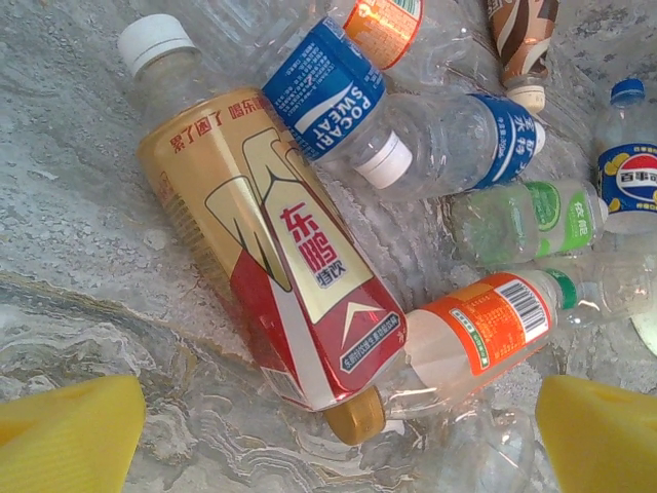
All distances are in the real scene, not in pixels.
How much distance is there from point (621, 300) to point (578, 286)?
0.052m

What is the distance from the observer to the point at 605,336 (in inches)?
16.21

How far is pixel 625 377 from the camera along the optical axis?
42.0cm

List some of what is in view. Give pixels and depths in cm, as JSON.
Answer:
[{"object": "green-label bottle", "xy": [534, 221], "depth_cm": 27.6}, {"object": "orange-label bottle", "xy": [482, 329], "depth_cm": 22.9}, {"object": "blue-label bottle", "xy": [329, 87], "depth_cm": 19.3}, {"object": "red-and-gold bottle", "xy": [277, 257], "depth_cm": 16.2}]

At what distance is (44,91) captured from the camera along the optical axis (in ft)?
0.598

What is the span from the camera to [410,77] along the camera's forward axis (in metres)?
0.260

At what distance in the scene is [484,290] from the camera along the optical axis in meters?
0.254

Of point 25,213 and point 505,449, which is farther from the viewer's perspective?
point 505,449

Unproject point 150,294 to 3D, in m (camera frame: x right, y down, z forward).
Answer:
(-0.088, 0.023, 0.193)

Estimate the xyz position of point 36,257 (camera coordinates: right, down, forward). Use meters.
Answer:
(-0.128, 0.004, 0.171)

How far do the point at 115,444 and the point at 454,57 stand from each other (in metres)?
0.273

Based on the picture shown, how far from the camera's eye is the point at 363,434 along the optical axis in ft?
0.654

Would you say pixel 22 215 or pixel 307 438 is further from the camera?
pixel 307 438

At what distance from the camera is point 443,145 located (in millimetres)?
229

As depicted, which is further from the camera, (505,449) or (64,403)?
(505,449)

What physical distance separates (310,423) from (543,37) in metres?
0.366

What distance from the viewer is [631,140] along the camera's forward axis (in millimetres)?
420

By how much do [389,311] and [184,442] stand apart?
116 millimetres
